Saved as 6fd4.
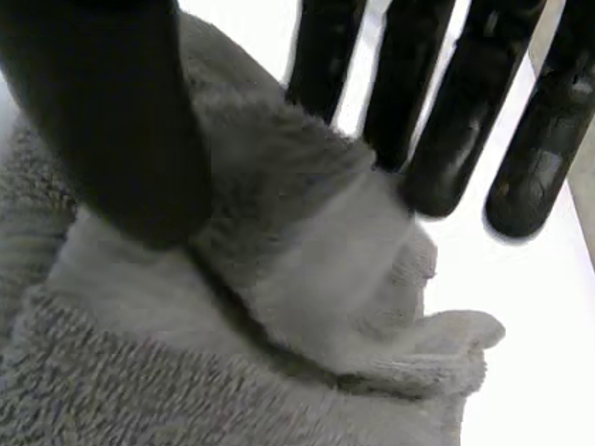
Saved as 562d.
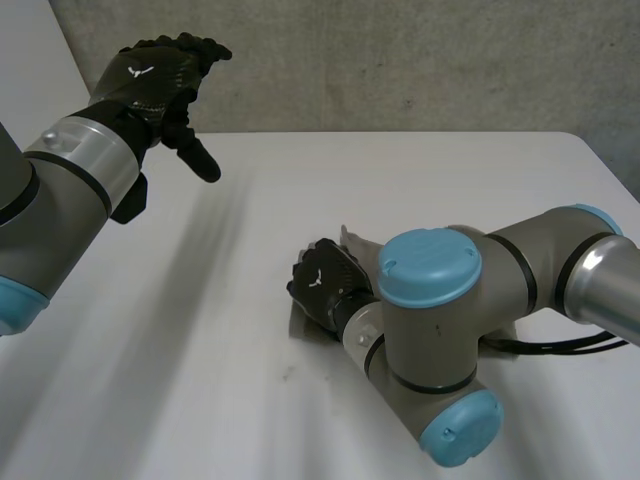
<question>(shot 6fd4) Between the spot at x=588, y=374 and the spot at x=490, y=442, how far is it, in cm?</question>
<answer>~21.1 cm</answer>
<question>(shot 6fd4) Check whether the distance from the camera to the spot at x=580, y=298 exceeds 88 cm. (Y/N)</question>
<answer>N.</answer>
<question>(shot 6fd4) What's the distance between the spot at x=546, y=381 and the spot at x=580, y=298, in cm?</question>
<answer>That's roughly 16.9 cm.</answer>
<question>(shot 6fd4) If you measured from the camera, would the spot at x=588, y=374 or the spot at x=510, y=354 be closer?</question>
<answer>Going with the spot at x=510, y=354.</answer>
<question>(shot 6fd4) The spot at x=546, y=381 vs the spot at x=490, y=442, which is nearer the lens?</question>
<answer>The spot at x=490, y=442, I think.</answer>
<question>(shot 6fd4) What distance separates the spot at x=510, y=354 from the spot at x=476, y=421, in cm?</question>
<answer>approx 8.1 cm</answer>
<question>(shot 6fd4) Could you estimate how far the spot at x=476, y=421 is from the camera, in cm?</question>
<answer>34.7 cm or so.</answer>
